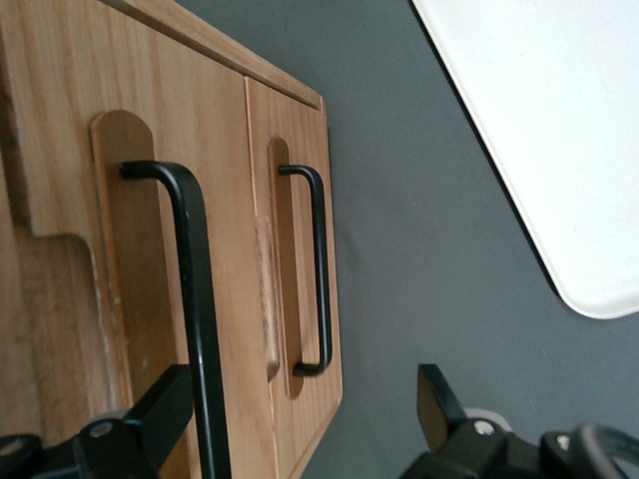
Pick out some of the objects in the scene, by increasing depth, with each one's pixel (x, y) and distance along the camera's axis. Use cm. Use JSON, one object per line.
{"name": "wooden cabinet", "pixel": [91, 314], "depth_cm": 14.4}
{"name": "white board", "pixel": [550, 88], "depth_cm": 34.4}

